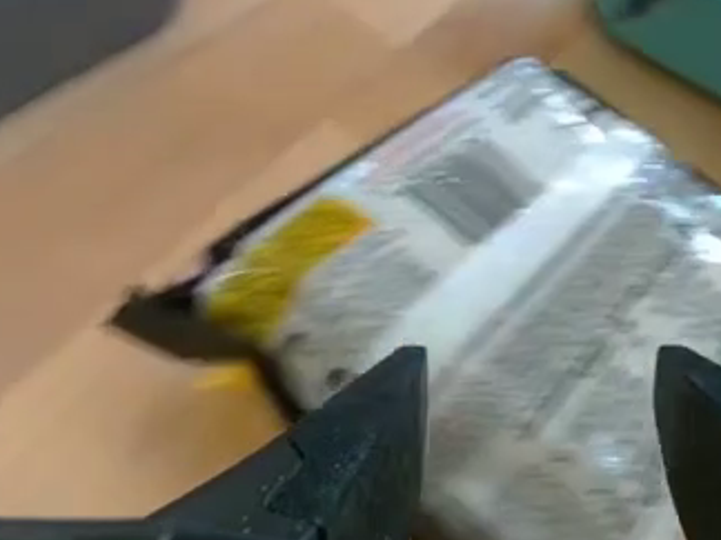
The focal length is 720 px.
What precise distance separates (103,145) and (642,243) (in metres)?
0.156

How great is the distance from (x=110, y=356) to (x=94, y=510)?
0.123 feet

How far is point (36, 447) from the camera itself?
181 mm

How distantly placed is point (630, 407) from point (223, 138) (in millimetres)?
150

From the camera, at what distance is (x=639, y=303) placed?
0.162 metres

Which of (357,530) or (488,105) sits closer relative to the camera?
(357,530)

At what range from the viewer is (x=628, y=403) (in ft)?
0.478

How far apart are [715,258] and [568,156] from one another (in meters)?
0.046

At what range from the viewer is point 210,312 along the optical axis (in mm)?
151

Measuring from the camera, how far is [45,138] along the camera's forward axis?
0.719ft

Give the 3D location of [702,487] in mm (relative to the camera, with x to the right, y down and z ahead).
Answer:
(42, 27, 83)

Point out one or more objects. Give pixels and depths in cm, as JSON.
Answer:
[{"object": "packet", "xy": [510, 305], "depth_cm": 15.1}]

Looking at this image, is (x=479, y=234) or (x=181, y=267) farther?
(x=181, y=267)

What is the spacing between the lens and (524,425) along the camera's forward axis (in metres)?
0.136

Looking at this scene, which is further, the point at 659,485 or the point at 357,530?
the point at 659,485

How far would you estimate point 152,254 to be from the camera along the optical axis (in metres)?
0.210

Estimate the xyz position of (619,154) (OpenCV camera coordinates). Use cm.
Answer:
(7.1, -3.2, 18.8)

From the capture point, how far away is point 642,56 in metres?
0.312
